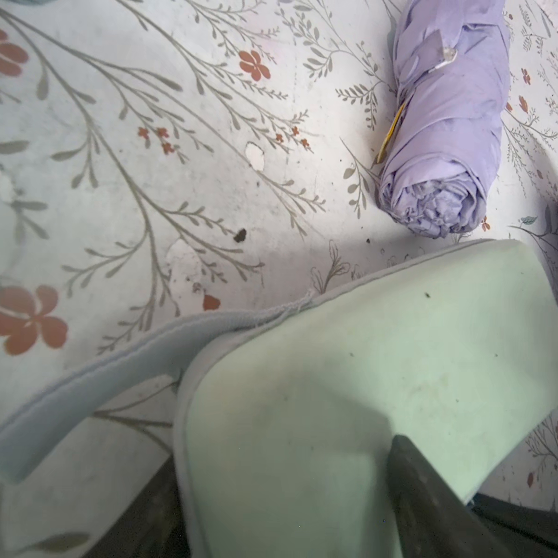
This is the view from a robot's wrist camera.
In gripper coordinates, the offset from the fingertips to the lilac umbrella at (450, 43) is 7.1 cm right, 11.4 cm up and 11.9 cm forward.
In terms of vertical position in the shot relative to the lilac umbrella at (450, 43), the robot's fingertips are further down.
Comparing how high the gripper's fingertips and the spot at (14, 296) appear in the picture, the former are lower.
